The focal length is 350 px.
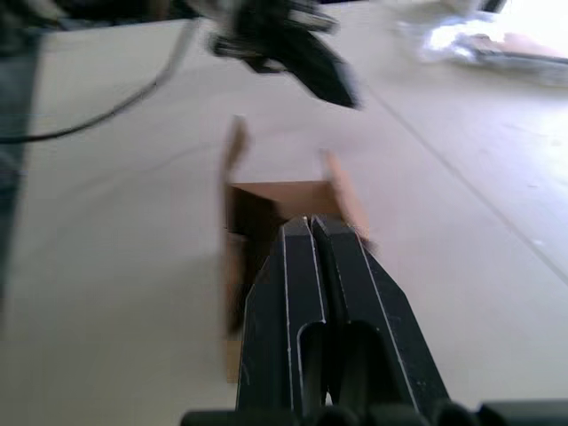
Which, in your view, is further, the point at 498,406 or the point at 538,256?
the point at 538,256

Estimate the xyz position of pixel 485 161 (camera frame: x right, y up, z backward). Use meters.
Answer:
(0.199, 0.050, -0.337)

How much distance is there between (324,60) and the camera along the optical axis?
0.767 ft

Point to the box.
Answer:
(257,213)

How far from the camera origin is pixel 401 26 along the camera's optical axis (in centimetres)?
53.5

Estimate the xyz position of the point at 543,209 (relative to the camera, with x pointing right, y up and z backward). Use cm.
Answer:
(22.3, 0.3, -29.3)

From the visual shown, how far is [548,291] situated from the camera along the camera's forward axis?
0.788 feet

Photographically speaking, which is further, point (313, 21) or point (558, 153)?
point (558, 153)

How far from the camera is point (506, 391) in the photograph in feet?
0.641

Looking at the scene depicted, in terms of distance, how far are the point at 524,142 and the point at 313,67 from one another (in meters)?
0.260

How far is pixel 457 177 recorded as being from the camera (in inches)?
12.72

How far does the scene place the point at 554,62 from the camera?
1.390 feet

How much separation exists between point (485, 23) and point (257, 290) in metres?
0.599

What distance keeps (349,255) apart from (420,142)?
32.4 cm

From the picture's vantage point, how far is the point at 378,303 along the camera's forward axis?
0.208 ft

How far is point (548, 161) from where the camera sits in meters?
0.335

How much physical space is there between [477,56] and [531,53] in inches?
2.46

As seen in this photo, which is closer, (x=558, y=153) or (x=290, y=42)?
(x=290, y=42)
